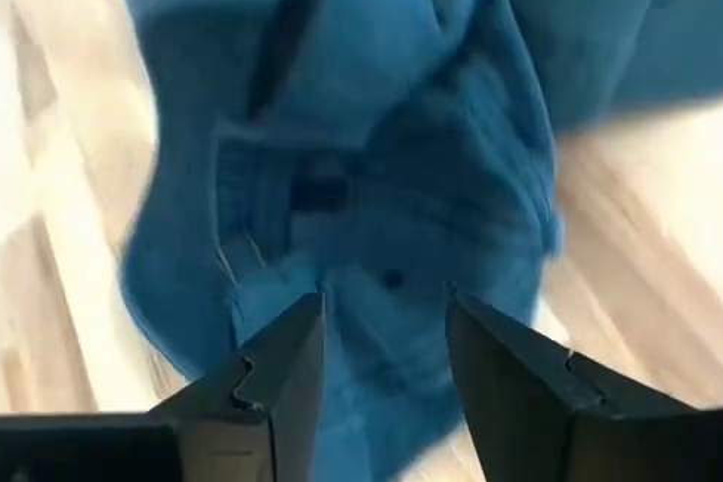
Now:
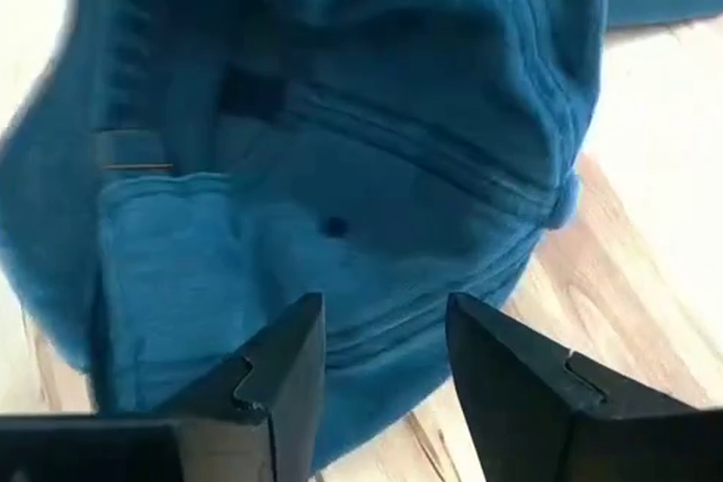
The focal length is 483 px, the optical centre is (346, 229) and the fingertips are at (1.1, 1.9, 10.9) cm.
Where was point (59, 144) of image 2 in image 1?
[173, 248]
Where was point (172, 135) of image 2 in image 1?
[259, 231]
